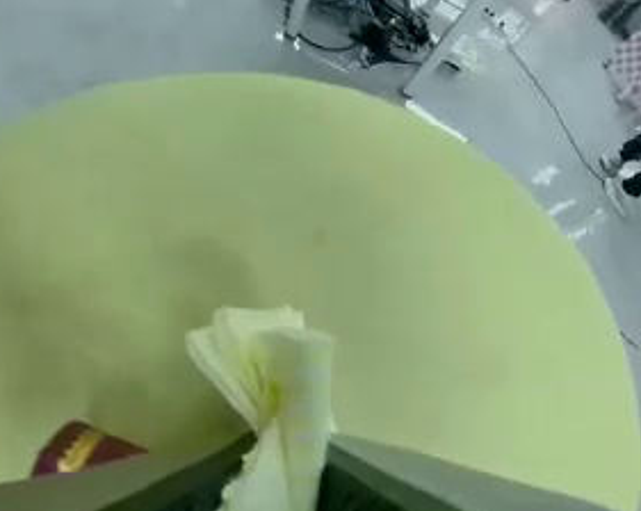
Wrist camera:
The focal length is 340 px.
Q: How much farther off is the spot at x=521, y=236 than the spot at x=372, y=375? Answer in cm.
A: by 5.7 cm
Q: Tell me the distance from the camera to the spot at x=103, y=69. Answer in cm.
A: I'd say 98.0 cm.
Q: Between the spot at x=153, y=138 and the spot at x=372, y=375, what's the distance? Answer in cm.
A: Best guess: 16.4 cm.
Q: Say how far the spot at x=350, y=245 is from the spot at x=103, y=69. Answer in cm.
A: 128.2 cm
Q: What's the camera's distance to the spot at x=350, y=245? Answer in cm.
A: Somewhere near 17.8 cm.
